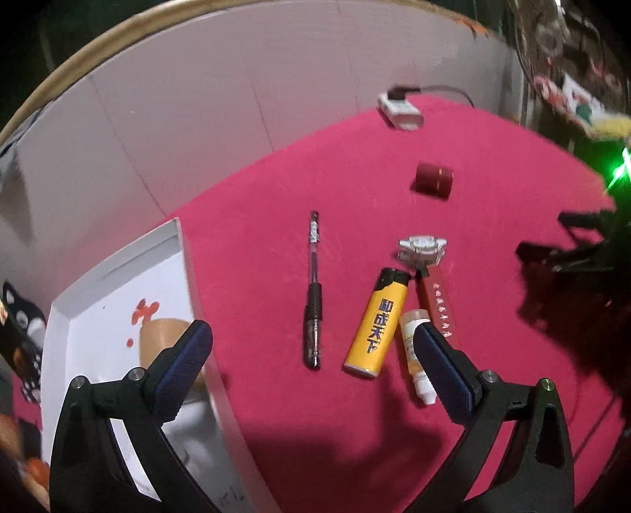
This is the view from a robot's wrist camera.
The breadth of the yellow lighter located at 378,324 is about 24 mm.
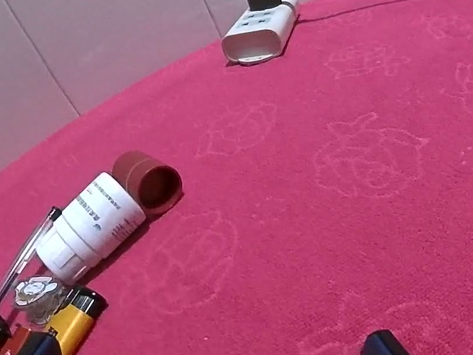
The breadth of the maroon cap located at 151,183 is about 26 mm.
